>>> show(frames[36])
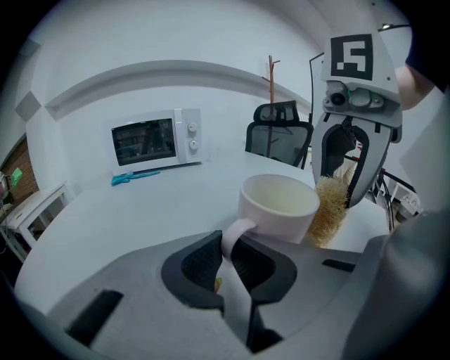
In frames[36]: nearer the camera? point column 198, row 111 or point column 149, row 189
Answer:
Point column 149, row 189
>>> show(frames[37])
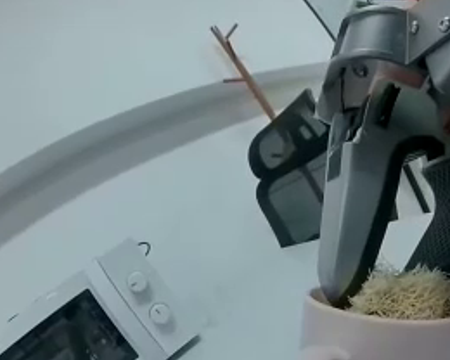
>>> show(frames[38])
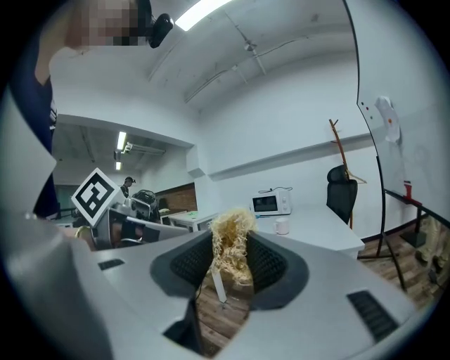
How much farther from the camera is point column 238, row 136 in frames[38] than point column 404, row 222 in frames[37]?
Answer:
130.0cm
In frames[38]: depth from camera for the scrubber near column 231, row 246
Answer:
Roughly 9.7cm
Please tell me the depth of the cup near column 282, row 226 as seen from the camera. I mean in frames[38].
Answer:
Roughly 58.1cm
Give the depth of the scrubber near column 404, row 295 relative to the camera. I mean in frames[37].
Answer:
Roughly 8.2cm
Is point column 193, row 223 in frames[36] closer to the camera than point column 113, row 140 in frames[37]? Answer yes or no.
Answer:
Yes
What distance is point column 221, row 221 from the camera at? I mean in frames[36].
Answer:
Roughly 18.7cm
